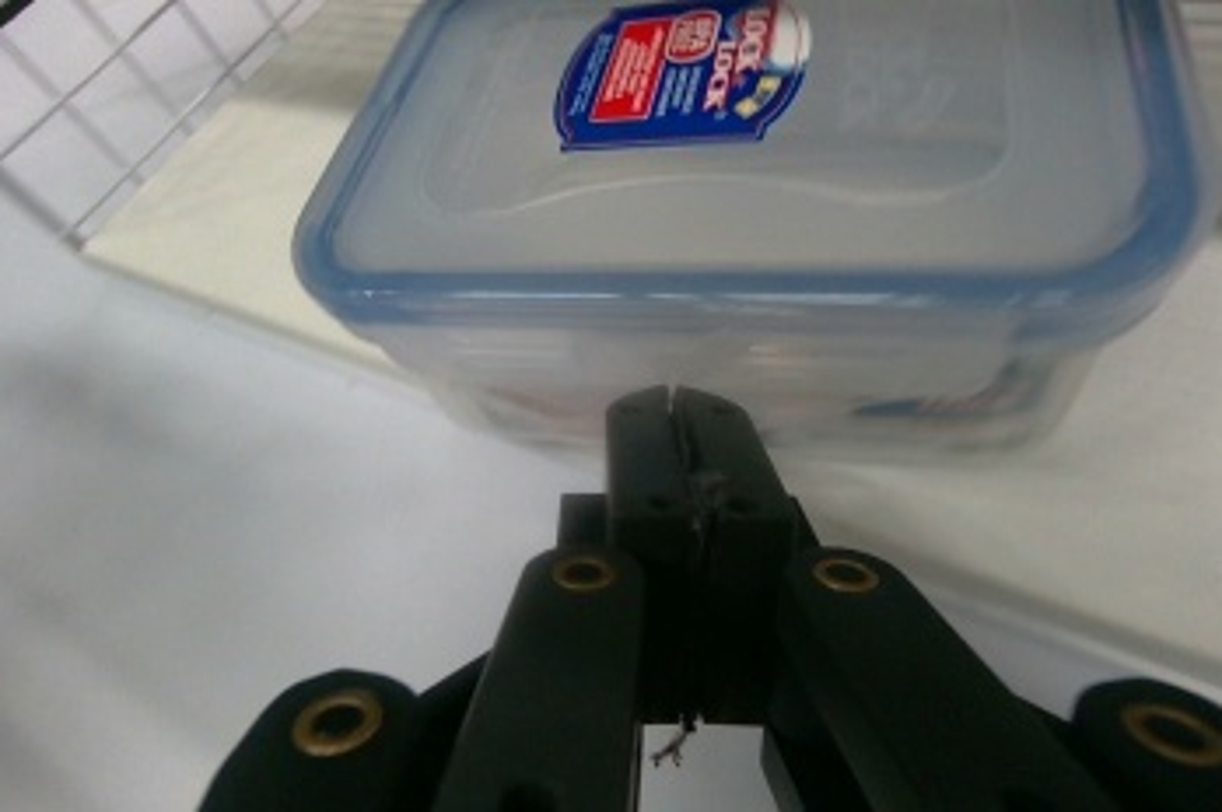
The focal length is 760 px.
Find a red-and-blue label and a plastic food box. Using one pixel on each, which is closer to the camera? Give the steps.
Red-and-blue label: at (684, 71), depth ≈ 11.9 cm
Plastic food box: at (824, 208), depth ≈ 8.1 cm
Depths: 8.1 < 11.9
Closer: plastic food box
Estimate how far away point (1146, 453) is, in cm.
12.0
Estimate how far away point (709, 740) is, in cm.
11.6
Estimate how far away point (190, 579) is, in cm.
17.3
